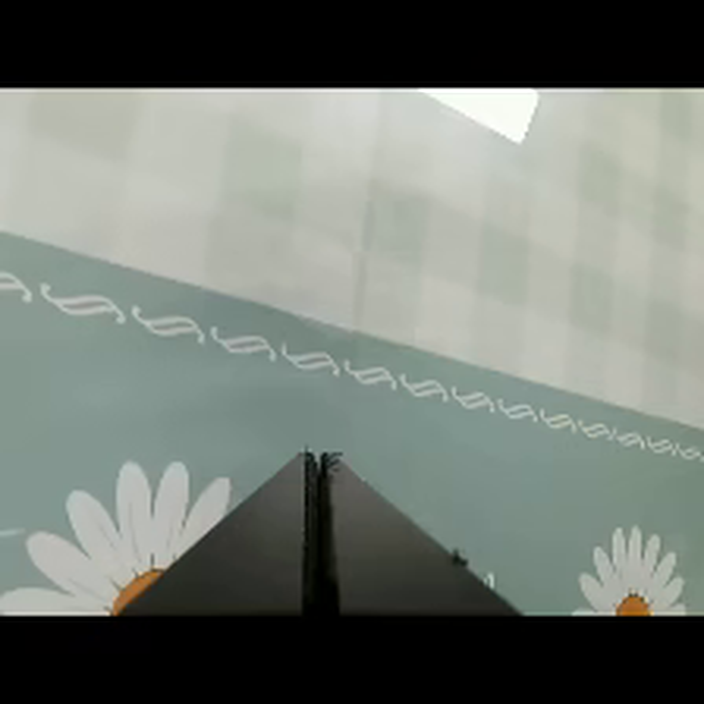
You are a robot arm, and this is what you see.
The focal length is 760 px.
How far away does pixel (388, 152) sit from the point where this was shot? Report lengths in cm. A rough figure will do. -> I'd estimate 37 cm.
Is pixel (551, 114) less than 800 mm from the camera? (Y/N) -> Y
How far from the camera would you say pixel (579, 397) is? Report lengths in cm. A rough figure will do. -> Roughly 45 cm.
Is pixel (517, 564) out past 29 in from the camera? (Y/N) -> N
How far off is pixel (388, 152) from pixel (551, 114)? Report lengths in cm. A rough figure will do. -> approx 13 cm
